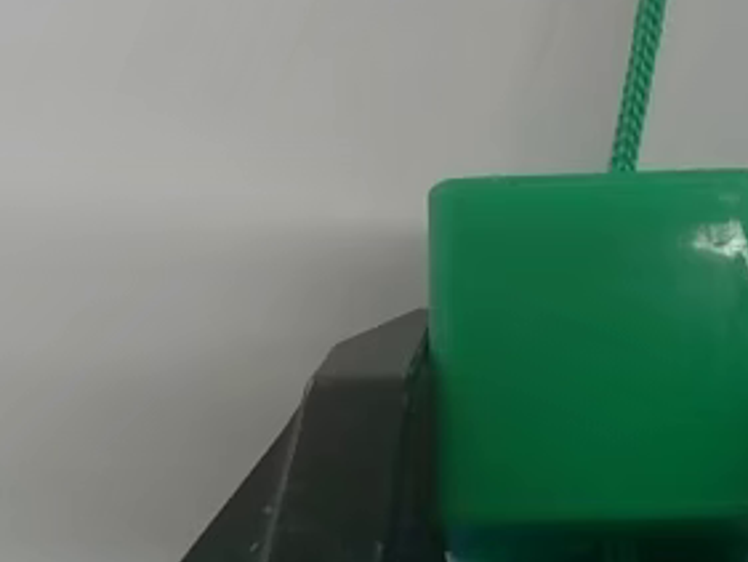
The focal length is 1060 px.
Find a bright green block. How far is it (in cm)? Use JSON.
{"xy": [608, 336], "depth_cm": 8.1}
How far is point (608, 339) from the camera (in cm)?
8.1
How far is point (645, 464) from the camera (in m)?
0.077
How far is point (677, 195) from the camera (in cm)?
8.5
